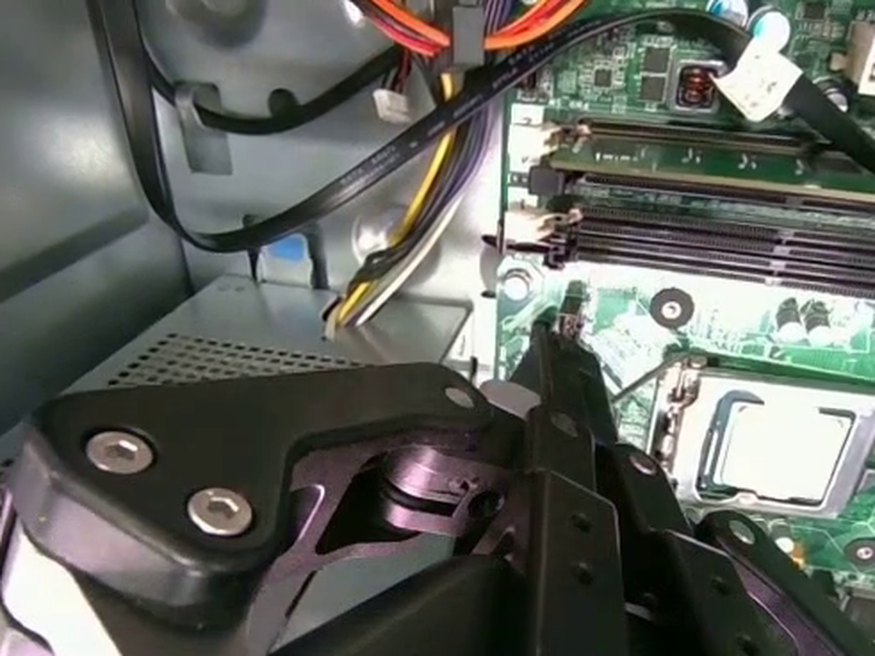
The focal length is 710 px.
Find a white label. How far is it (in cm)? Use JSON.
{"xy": [763, 75], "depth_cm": 14.6}
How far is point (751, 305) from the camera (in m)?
0.190
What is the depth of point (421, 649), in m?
0.071
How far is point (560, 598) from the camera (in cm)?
7.7
